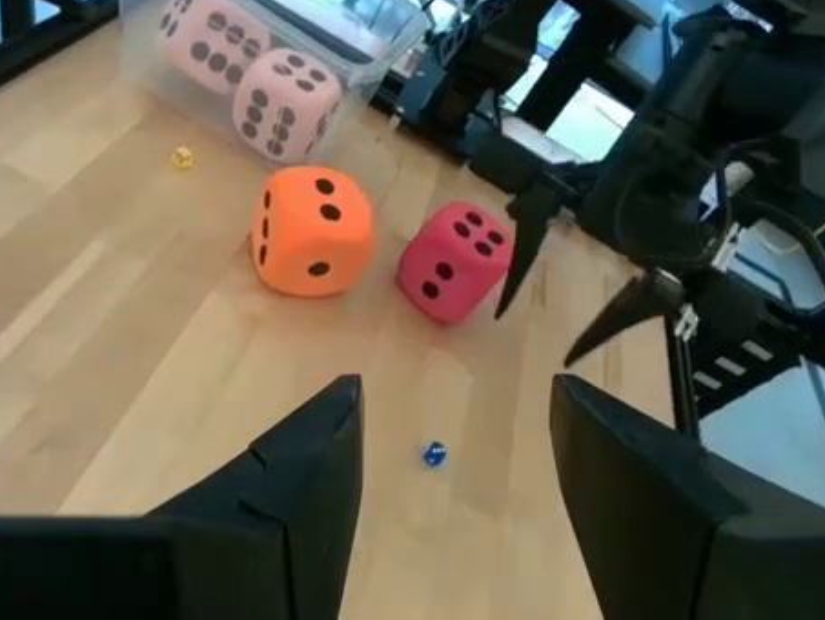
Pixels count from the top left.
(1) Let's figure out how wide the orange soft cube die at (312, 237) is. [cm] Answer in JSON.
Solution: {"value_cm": 9.5}
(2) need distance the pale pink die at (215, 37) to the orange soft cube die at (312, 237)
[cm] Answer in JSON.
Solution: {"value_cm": 20.4}
